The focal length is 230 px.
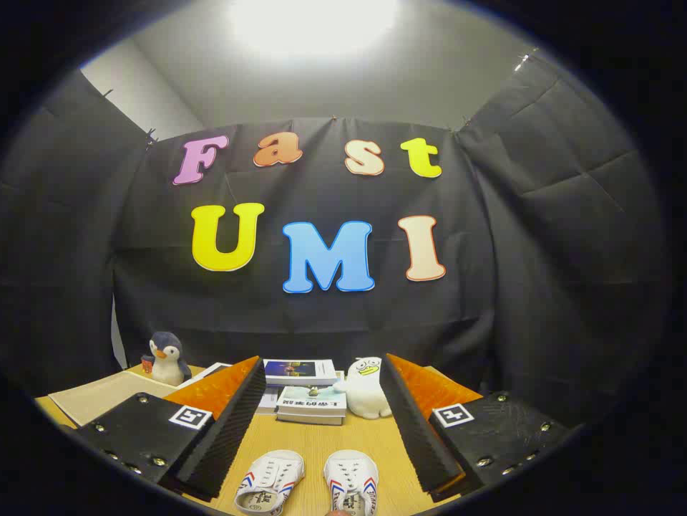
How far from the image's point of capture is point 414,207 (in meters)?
1.00

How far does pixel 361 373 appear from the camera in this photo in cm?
52.9

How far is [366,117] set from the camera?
3.765 feet

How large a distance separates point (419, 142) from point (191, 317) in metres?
1.49

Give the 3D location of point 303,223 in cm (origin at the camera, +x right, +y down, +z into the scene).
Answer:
(-16.7, -16.4, 96.5)

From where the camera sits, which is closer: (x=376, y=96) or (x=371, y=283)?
(x=371, y=283)

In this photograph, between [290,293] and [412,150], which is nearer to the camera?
[290,293]

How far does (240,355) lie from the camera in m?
0.83

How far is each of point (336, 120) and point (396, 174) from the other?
0.51 metres

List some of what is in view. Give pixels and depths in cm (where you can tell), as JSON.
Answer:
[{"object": "white plush toy", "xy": [367, 387], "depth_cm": 48.9}, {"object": "pale flat sheet", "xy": [103, 398]}, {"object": "penguin plush", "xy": [167, 358], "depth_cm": 47.0}, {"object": "wooden worktop", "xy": [317, 437], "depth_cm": 37.5}]

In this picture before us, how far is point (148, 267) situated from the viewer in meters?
0.83

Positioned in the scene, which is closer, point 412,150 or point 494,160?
point 494,160

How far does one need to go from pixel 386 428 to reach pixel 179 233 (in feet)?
3.78

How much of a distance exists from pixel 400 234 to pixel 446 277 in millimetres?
286

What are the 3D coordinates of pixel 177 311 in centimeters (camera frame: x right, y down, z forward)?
(-72.7, 26.6, 82.6)

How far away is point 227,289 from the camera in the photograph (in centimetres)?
88.1

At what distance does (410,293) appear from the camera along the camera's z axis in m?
0.92

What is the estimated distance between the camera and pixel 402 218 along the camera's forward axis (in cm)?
97.8
